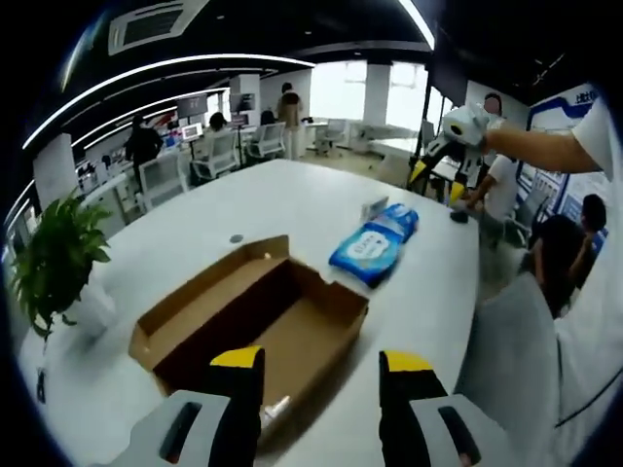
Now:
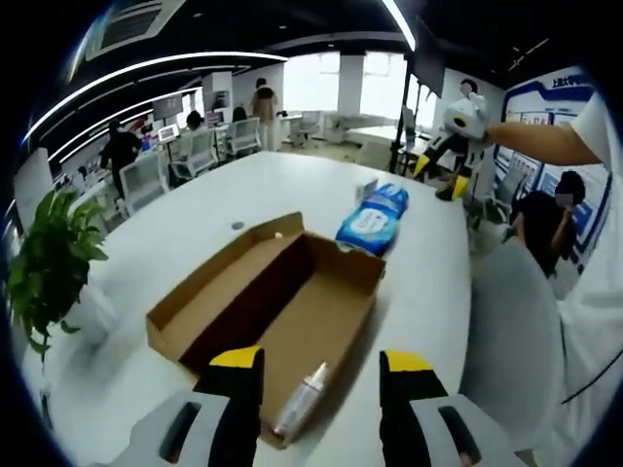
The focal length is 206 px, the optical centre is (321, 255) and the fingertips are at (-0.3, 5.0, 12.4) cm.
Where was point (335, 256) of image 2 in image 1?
[318, 285]
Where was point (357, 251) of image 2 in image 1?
[339, 284]
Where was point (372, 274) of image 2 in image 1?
[352, 309]
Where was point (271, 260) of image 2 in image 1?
[253, 282]
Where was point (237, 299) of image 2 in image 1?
[215, 317]
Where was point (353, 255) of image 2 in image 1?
[335, 287]
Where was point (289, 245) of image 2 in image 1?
[273, 269]
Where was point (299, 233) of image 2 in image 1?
[284, 257]
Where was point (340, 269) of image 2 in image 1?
[322, 300]
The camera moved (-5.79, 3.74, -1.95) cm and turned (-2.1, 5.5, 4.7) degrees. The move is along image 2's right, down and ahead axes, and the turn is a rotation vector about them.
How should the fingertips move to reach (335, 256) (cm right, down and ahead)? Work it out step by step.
Match in image 1: (318, 285)
Lens distortion: small
Without the rotation = (318, 285) rotated by (2.1, -5.5, -4.7) degrees = (300, 278)
Parallax in x = 300 - 335 = -35 px
Pixels from centre = 300 - 321 = -21 px
Depth = (focal length * move right - pixels from centre * move ahead) / parallax = (206 * (-5.79) - (-21) * (-1.95)) / (-35) = (-1192.74 - 40.95) / (-35) = -1233.69 / (-35) = 35.2 cm
Right of the camera = (x - centre x) * depth / focal length = (335 - 321) * 35.2 / 206 = 2.4 cm
Down from the camera = (y - centre y) * depth / focal length = (256 - 255) * 35.2 / 206 = 0.2 cm
From the fingertips = (right, down, depth) - fingertips = (2.4, 0.2, 35.2) - (-0.3, 5.0, 12.4) = (2.7, -4.8, 22.8) cm
Between the fingers? no
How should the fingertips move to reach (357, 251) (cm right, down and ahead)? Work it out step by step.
Match in image 1: (339, 284)
Lens distortion: small
Without the rotation = (339, 284) rotated by (2.1, -5.5, -4.7) degrees = (321, 275)
Parallax in x = 321 - 357 = -36 px
Pixels from centre = 321 - 321 = 0 px
Depth = (focal length * move right - pixels from centre * move ahead) / parallax = (206 * (-5.79) - 0 * (-1.95)) / (-36) = (-1192.74 - 0) / (-36) = -1192.74 / (-36) = 33.1 cm
Right of the camera = (x - centre x) * depth / focal length = (357 - 321) * 33.1 / 206 = 5.8 cm
Down from the camera = (y - centre y) * depth / focal length = (251 - 255) * 33.1 / 206 = -0.6 cm
From the fingertips = (right, down, depth) - fingertips = (5.8, -0.6, 33.1) - (-0.3, 5.0, 12.4) = (6.1, -5.6, 20.7) cm
Between the fingers? no
